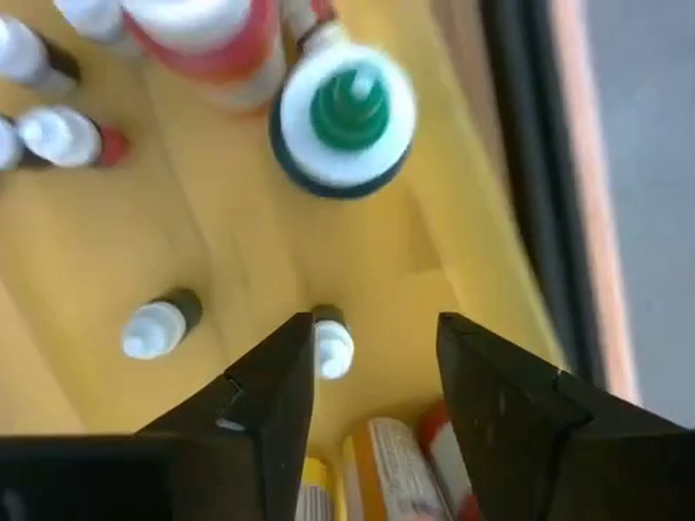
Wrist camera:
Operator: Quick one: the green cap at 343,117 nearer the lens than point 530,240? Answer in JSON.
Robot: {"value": true}
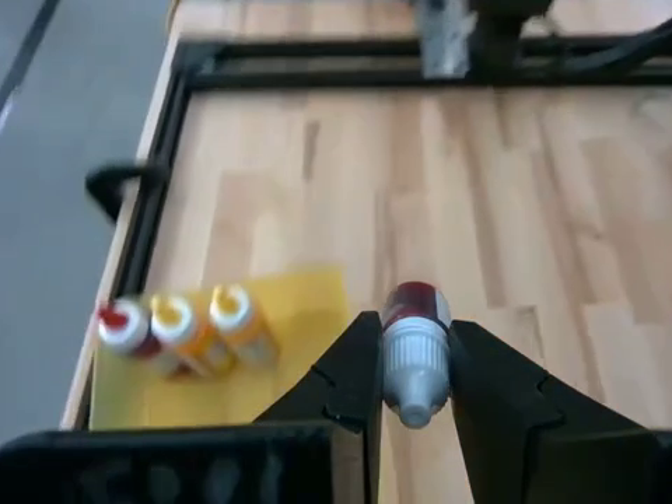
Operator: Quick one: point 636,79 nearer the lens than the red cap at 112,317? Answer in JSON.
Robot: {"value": false}
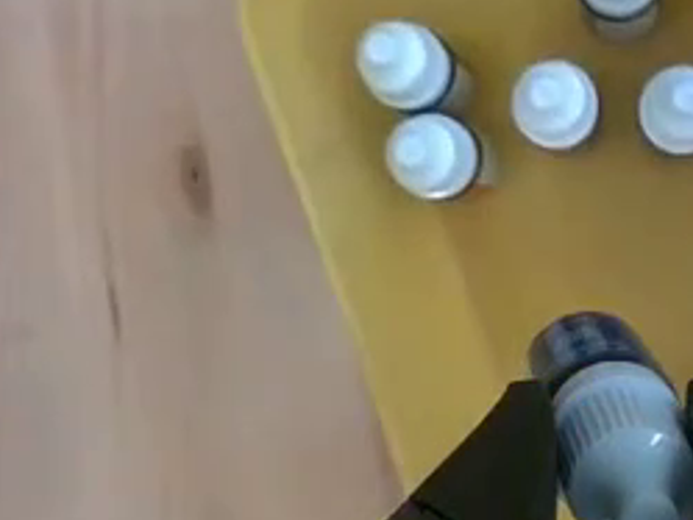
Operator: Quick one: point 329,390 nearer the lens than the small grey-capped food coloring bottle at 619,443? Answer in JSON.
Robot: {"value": false}
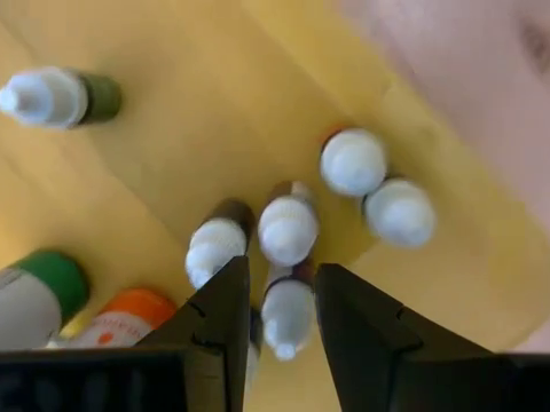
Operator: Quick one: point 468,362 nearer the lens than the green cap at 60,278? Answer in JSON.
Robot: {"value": true}
